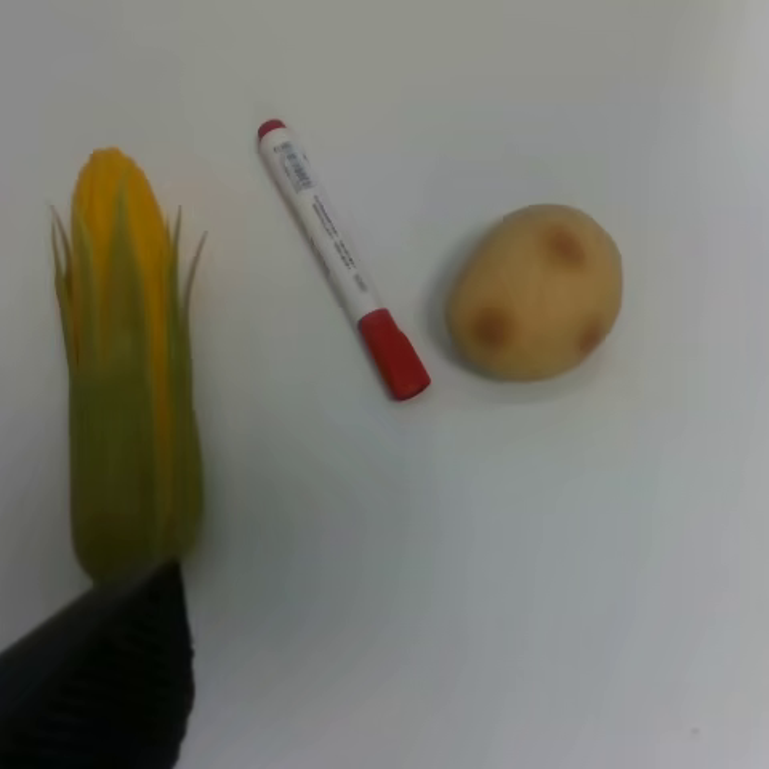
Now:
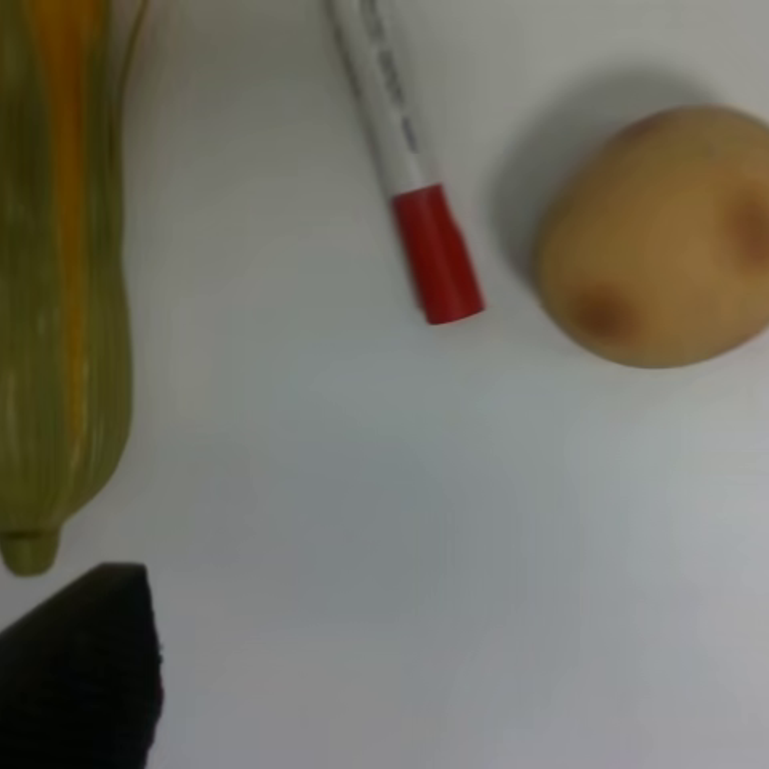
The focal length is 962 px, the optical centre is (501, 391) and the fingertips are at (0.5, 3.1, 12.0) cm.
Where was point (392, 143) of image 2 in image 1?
[350, 290]
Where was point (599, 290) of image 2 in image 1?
[484, 312]
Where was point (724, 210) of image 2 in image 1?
[544, 239]
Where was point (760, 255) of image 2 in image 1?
[572, 260]
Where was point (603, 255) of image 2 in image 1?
[481, 291]
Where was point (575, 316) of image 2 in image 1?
[476, 337]
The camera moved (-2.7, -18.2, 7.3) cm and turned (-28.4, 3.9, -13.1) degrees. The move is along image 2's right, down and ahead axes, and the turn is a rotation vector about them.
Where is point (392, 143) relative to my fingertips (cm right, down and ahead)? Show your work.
Same point in image 1: (350, 290)
Lens distortion: small
Corrected for the turn = (350, 290) rotated by (28.4, -3.9, 13.1) degrees = (338, -321)
Parallax in y = -321 - 143 = -464 px
Pixels from centre = -321 - 391 = -712 px
Depth = (focal length * move down - pixels from centre * move ahead) / parallax = (962 * (-18.2) - (-712) * 7.3) / (-464) = (-17508.4 - (-5197.6)) / (-464) = -12310.8 / (-464) = 26.5 cm
Right of the camera = (x - centre x) * depth / focal length = (392 - 501) * 26.5 / 962 = -3.0 cm
Down from the camera = (y - centre y) * depth / focal length = (143 - 391) * 26.5 / 962 = -6.8 cm
Offset = (right, down, depth) - fingertips = (-3.0, -6.8, 26.5) - (0.5, 3.1, 12.0) = (-3.5, -9.9, 14.5) cm
Between the fingers? no
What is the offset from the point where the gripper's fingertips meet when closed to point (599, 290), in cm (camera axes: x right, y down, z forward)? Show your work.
Same point in image 1: (484, 312)
Lens distortion: small
Corrected for the turn = (484, 312) rotated by (28.4, -3.9, 13.1) degrees = (492, -243)
Parallax in y = -243 - 290 = -533 px
Pixels from centre = -243 - 391 = -634 px
Depth = (focal length * move down - pixels from centre * move ahead) / parallax = (962 * (-18.2) - (-634) * 7.3) / (-533) = (-17508.4 - (-4628.2)) / (-533) = -12880.2 / (-533) = 24.2 cm
Right of the camera = (x - centre x) * depth / focal length = (599 - 501) * 24.2 / 962 = 2.5 cm
Down from the camera = (y - centre y) * depth / focal length = (290 - 391) * 24.2 / 962 = -2.5 cm
Offset = (right, down, depth) - fingertips = (2.5, -2.5, 24.2) - (0.5, 3.1, 12.0) = (2.0, -5.6, 12.2) cm
Between the fingers? no
